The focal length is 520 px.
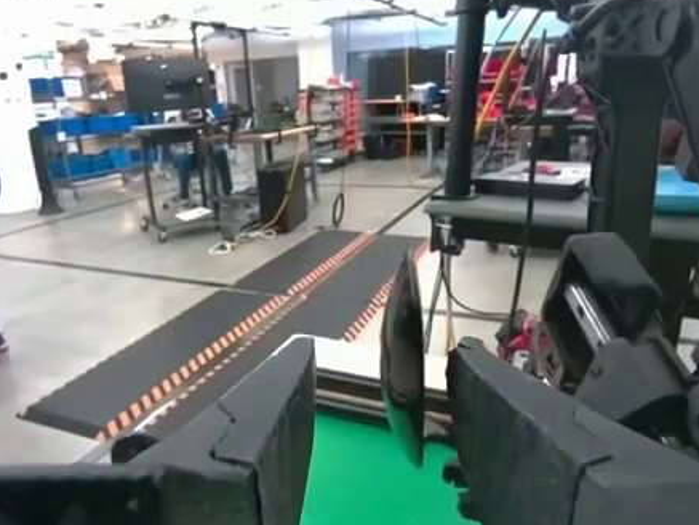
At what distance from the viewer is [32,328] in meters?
2.884

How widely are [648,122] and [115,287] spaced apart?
3546 mm

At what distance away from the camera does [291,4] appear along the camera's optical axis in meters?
5.436

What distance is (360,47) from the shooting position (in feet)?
18.316

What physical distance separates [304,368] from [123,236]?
492.6 cm

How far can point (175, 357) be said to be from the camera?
8.138 ft

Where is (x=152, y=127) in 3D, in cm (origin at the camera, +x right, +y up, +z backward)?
(-158.5, 108.7, -412.3)

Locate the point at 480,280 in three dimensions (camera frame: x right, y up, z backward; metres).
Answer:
(0.826, -0.117, -3.303)

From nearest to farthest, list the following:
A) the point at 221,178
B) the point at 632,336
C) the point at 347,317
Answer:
the point at 632,336 → the point at 347,317 → the point at 221,178

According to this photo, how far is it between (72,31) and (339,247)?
386.9 cm

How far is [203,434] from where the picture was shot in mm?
65

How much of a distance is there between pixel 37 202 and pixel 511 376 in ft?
20.584

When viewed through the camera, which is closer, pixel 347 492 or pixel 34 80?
pixel 347 492

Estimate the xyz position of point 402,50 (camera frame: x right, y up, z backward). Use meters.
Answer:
(0.558, 2.259, -5.556)

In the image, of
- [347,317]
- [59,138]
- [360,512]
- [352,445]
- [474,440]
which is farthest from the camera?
[59,138]

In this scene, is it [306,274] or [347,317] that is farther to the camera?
[306,274]

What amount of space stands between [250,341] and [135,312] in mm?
891

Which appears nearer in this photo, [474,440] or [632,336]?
[474,440]

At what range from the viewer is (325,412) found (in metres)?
0.587

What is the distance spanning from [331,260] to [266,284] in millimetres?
583

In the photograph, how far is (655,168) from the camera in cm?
41.1

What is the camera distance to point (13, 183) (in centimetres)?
514.3

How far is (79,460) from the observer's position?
1.807 metres
